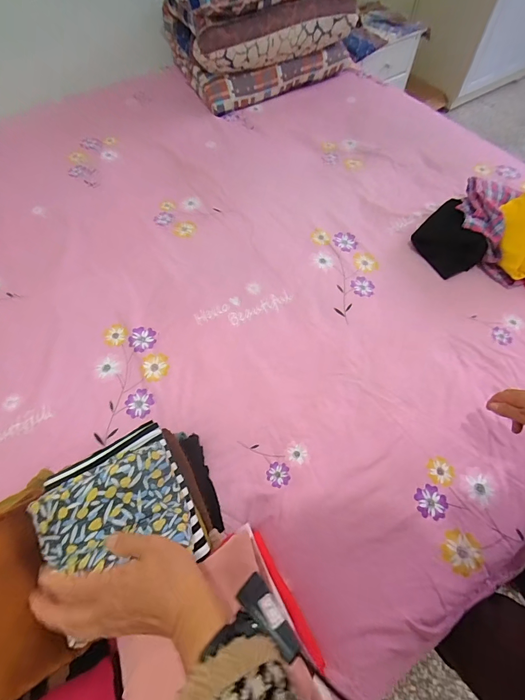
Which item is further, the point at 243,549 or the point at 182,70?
the point at 182,70

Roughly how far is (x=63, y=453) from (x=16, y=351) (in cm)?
28.6

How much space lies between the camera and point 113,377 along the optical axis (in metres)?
0.767

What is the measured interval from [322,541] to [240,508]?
16.0 cm

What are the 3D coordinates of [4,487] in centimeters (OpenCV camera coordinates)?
(-48.4, 25.2, 64.6)

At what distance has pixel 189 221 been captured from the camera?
936mm

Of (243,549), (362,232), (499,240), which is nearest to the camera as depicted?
(243,549)

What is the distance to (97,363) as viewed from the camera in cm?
78.3

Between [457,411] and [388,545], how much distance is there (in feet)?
0.977

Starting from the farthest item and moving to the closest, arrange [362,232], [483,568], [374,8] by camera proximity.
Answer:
[374,8], [362,232], [483,568]

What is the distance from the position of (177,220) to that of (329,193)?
465 mm

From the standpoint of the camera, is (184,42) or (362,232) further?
(184,42)

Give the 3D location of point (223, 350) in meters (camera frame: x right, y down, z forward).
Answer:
(-0.093, -0.006, 0.787)

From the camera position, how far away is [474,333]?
768 millimetres

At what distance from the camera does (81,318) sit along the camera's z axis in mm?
840

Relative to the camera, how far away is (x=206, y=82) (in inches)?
42.99

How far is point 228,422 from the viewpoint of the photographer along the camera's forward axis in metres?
0.726

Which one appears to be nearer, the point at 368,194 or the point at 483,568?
the point at 483,568

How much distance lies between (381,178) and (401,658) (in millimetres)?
1127

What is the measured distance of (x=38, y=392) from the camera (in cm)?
74.5

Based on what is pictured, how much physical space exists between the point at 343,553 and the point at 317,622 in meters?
0.108

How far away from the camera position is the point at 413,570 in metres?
0.602

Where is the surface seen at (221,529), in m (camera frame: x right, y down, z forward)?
(-0.076, 0.327, 0.644)
